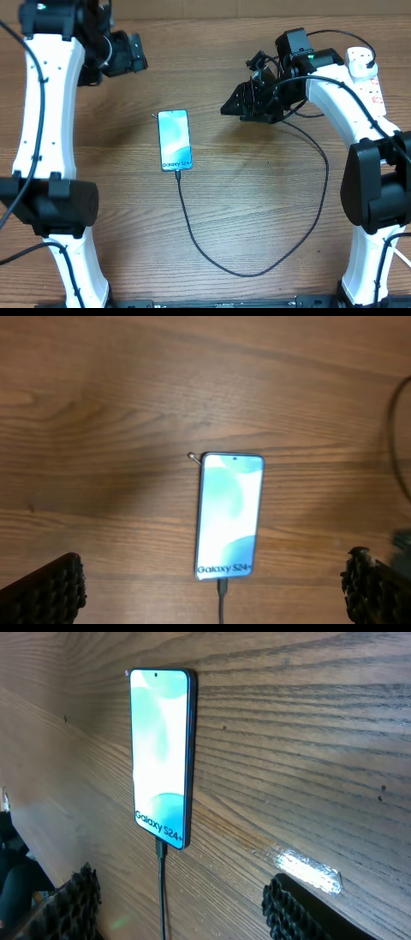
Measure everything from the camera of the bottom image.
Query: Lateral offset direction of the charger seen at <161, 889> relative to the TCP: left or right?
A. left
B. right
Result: A
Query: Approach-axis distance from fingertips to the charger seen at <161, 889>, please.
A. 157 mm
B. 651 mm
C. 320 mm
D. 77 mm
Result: A
